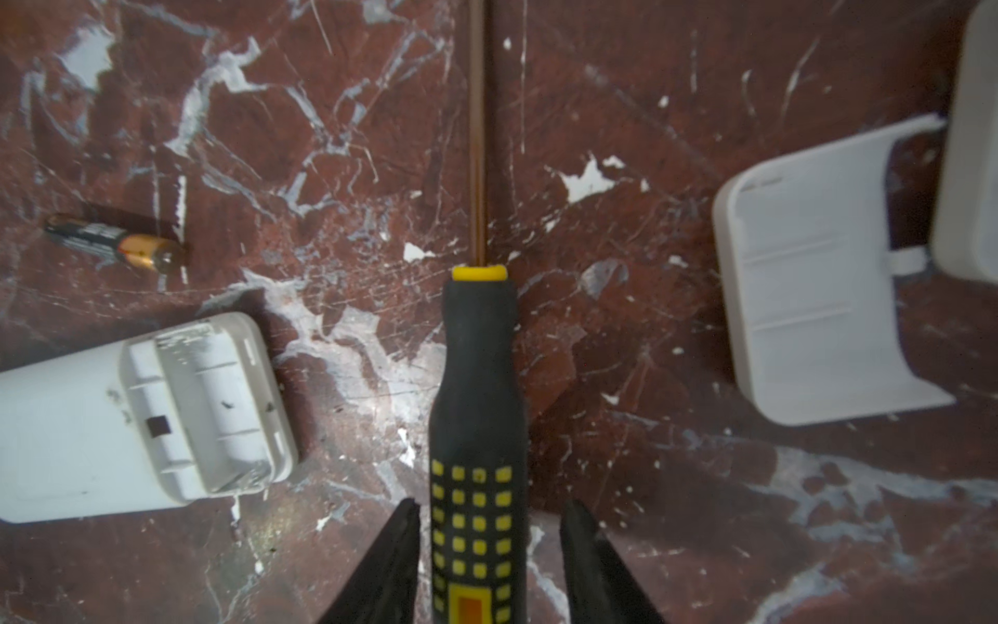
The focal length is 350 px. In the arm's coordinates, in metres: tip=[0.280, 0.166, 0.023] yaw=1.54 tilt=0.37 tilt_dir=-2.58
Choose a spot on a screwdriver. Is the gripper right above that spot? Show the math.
Screwdriver: pixel (476, 414)
Spot straight below the gripper: (481, 515)
Error right in the image: about 0.000 m
Error up in the image: about 0.029 m
Image right, in the arm's axes = (cos(yaw), sin(yaw)) = (cos(1.54), sin(1.54)) = (0.031, 1.000)
Image up, in the arm's axes = (-sin(yaw), cos(yaw)) = (-1.000, 0.031)
Move = error right * image right + error up * image up = 0.000 * (0.031, 1.000) + 0.029 * (-1.000, 0.031) = (-0.029, 0.001) m
New position = tip + move = (0.280, 0.166) + (-0.029, 0.001) = (0.251, 0.167) m
Length of the move = sqrt((-0.029)^2 + 0.001^2) = 0.029 m
Lined up (within 0.02 m)? 0.029 >= 0.02, so no
